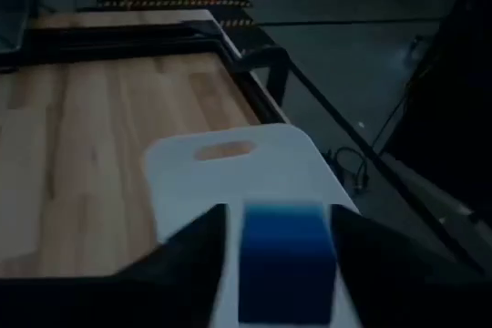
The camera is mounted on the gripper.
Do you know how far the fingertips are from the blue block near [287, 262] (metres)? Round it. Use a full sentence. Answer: The straight-line distance between the gripper tips and the blue block near [287, 262] is 0.03 metres.
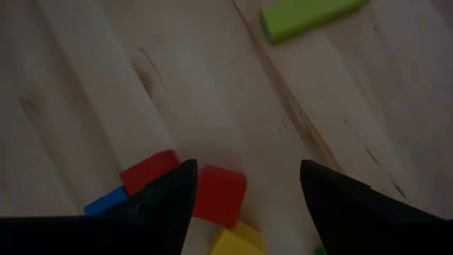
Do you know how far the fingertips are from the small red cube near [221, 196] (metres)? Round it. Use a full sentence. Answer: The straight-line distance between the gripper tips and the small red cube near [221, 196] is 0.04 metres.
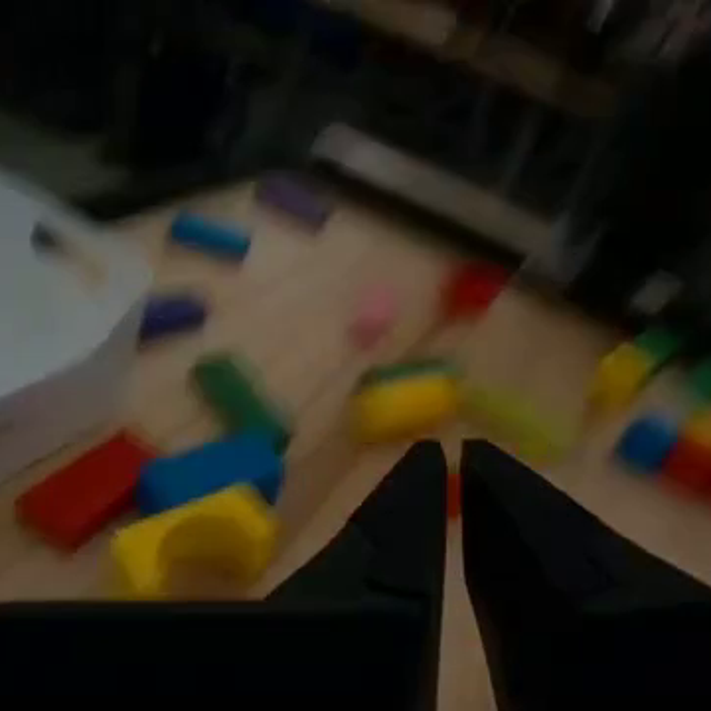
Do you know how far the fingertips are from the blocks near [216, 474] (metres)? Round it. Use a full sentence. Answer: The straight-line distance between the gripper tips and the blocks near [216, 474] is 0.22 metres.
